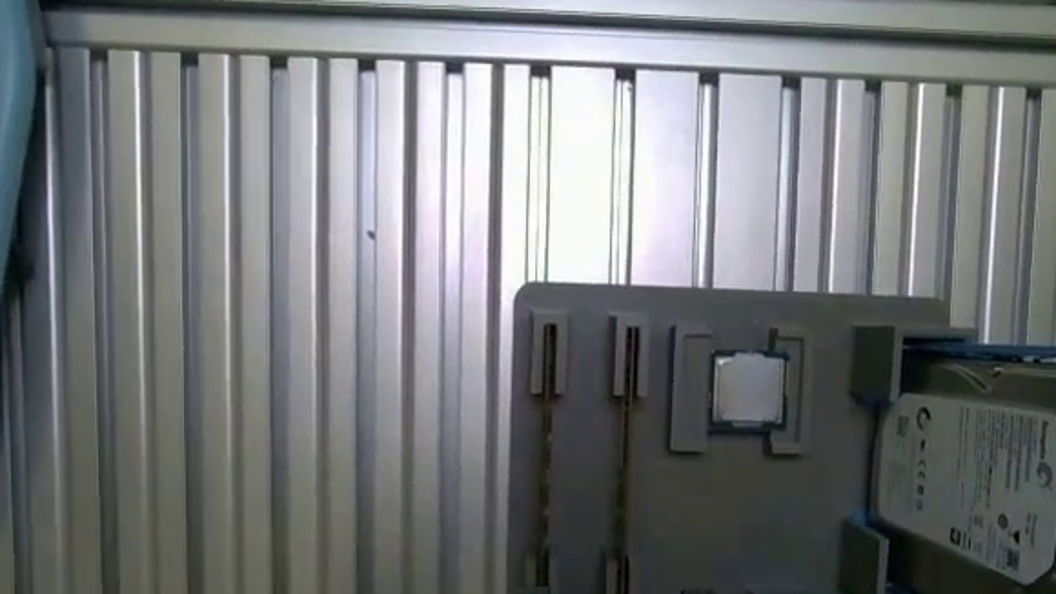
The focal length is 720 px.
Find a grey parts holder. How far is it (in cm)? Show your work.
Location: (647, 498)
Edges: (509, 491), (864, 503)
Size in the image = sqrt((864 - 509)^2 + (503 - 491)^2) = 355 px
Actual size ≈ 16.9 cm
Distance from the camera = focal length * actual size / size in the image = 720 * 16.9 / 355 = 34.3 cm
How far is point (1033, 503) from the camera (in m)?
0.23
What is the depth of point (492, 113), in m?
0.33
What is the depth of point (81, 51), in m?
0.32
